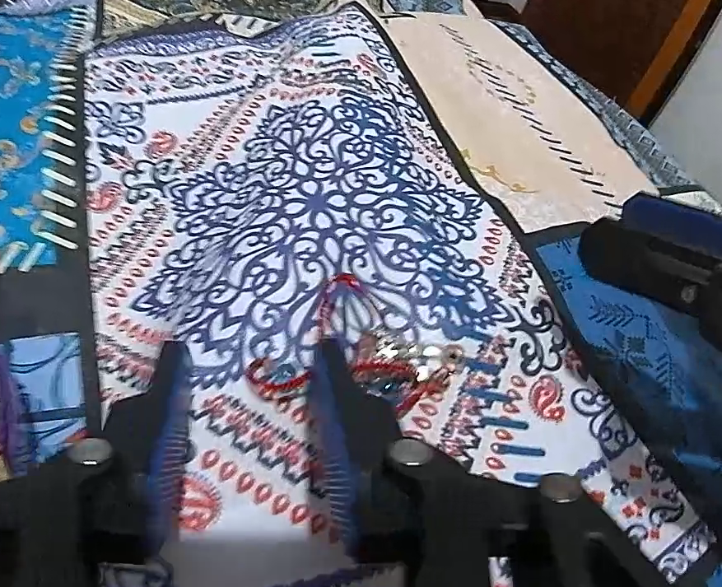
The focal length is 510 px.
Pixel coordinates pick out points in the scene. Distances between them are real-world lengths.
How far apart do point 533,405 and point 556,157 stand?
0.578ft

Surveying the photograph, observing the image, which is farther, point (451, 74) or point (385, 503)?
point (451, 74)

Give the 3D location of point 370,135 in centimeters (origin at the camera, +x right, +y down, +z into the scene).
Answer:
(0.5, -6.0, 18.7)

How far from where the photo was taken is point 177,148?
8.23 inches

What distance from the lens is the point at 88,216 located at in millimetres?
178

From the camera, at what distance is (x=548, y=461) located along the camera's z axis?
134 millimetres

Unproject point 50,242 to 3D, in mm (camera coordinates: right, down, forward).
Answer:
(-117, -17, 166)

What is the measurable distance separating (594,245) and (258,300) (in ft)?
0.326

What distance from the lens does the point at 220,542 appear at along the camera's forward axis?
10.4cm

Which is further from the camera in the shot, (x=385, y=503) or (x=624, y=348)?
(x=624, y=348)

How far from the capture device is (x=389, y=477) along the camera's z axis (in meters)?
0.083

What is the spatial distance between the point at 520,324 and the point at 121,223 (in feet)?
0.503

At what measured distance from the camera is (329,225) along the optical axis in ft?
0.522

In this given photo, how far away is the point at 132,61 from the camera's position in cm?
21.9

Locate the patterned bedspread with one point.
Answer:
[268, 160]

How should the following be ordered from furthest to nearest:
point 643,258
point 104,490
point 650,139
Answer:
point 650,139, point 643,258, point 104,490

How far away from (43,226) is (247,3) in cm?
26.5

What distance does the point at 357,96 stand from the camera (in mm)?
199
